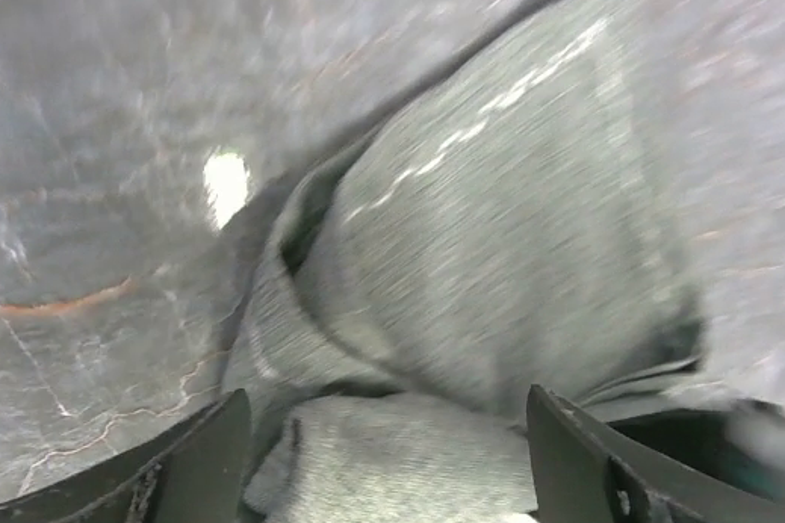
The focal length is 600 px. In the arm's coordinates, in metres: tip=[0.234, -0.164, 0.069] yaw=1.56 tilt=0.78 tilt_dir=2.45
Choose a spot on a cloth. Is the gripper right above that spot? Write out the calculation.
Cloth: pixel (484, 251)
Spot straight below the gripper: (300, 345)
Error right in the image ≈ 0.083 m
Error up in the image ≈ 0.022 m
Image right, in the arm's axes = (cos(yaw), sin(yaw)) = (cos(1.56), sin(1.56)) = (0.011, 1.000)
Image up, in the arm's axes = (-sin(yaw), cos(yaw)) = (-1.000, 0.011)
Move = error right × image right + error up × image up = 0.083 × (0.011, 1.000) + 0.022 × (-1.000, 0.011) = (-0.021, 0.083) m
New position = tip + move = (0.234, -0.164) + (-0.021, 0.083) = (0.213, -0.081) m
Distance to move = √((-0.021)² + 0.083²) = 0.086 m
Lined up (within 0.02 m)? 0.086 ≥ 0.02, so no
